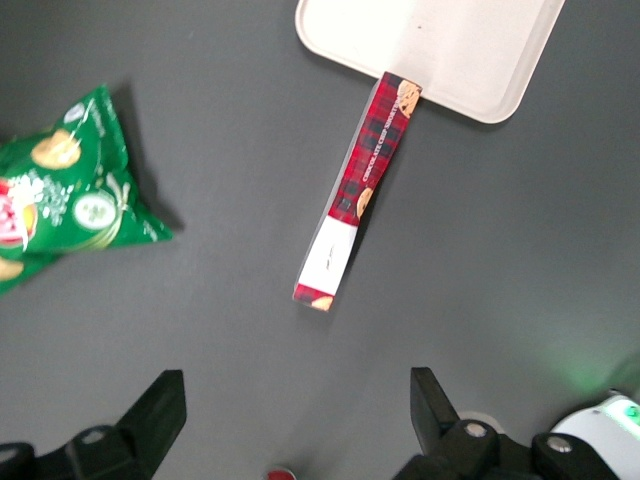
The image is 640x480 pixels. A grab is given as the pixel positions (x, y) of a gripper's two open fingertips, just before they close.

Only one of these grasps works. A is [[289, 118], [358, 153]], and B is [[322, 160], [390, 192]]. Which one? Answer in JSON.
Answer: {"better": "B", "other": "finger_hits_object"}

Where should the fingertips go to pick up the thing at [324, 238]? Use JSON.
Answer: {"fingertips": [[325, 184], [373, 204]]}

